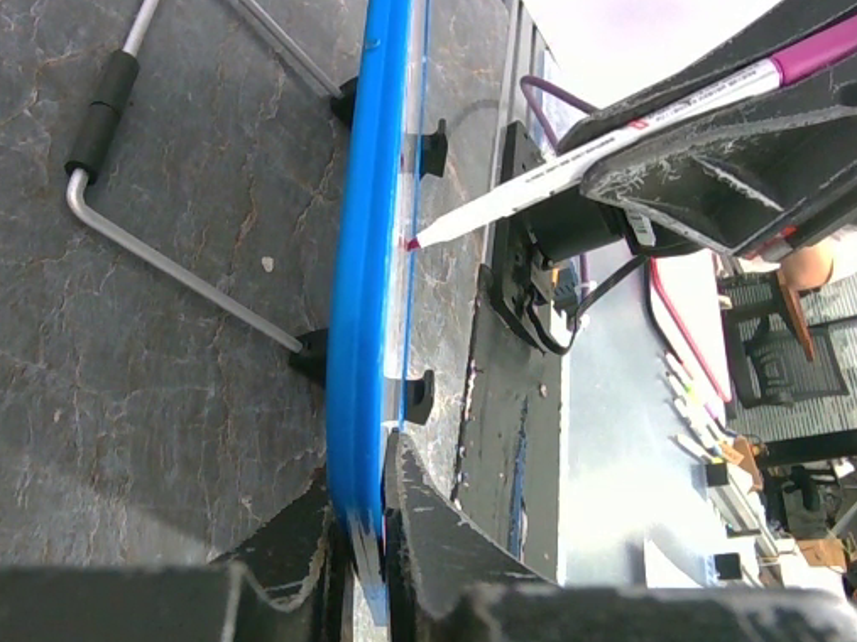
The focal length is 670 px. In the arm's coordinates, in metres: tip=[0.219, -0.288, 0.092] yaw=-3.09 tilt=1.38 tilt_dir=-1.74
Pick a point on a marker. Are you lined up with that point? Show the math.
Marker: pixel (800, 59)
Spot straight below the gripper: (147, 507)
Error right in the picture ≈ 0.093 m
Error up in the picture ≈ 0.126 m
Picture right, in the arm's axes = (cos(yaw), sin(yaw)) = (cos(-3.09), sin(-3.09)) = (-0.999, -0.052)
Picture up, in the arm's axes = (-sin(yaw), cos(yaw)) = (0.052, -0.999)
Move = error right × picture right + error up × picture up = 0.093 × (-0.999, -0.052) + 0.126 × (0.052, -0.999) = (-0.086, -0.131) m
Target = tip + move = (0.219, -0.288) + (-0.086, -0.131) = (0.133, -0.419) m
Length of the move = √((-0.086)² + (-0.131)²) = 0.157 m
Lined up (within 0.02 m)? 0.157 ≥ 0.02, so no
